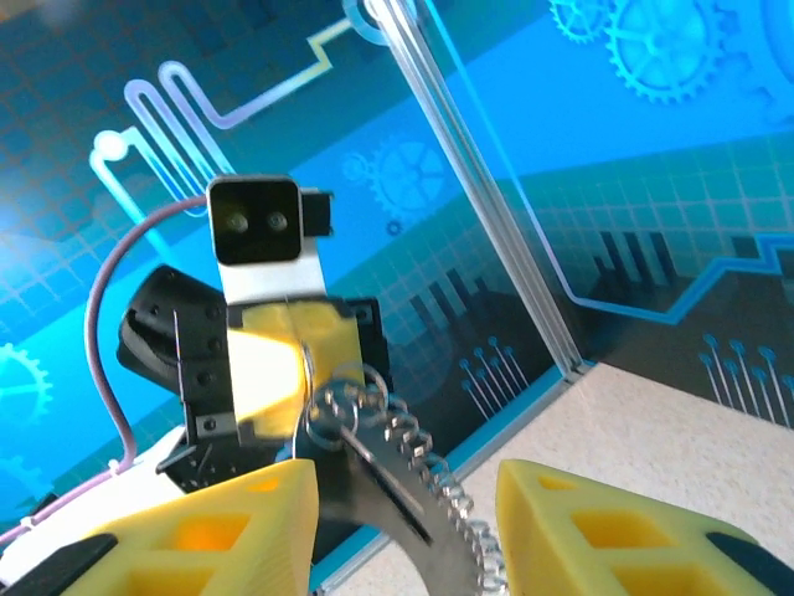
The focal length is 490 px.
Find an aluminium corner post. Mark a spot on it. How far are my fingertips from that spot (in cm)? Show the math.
Where the fingertips would meet: at (406, 483), depth ≈ 9.3 cm
Aluminium corner post: at (484, 200), depth ≈ 88.0 cm
Forward = object depth - fingertip depth = 88.0 - 9.3 = 78.7 cm
Right of the fingertips ≈ 15.4 cm
Down from the fingertips ≈ -22.0 cm
Distance = sqrt(forward^2 + right^2 + down^2) = sqrt(78.7^2 + 15.4^2 + (-22.0)^2) = 83.2 cm
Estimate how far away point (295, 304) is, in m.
0.219
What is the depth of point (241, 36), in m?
0.713
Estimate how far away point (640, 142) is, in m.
0.564
